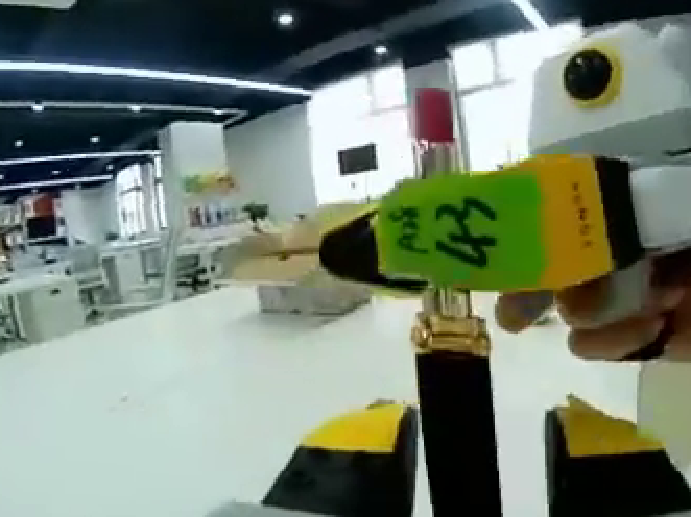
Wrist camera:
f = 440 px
For this image, determine the depth of point (550, 19). Measure in feet.
=> approximately 13.7 ft
For point (320, 182) and point (234, 430), whose distance to the camera is larger?
=> point (320, 182)
Depth-wise, which is further back, point (539, 501) or point (618, 297)?
=> point (539, 501)
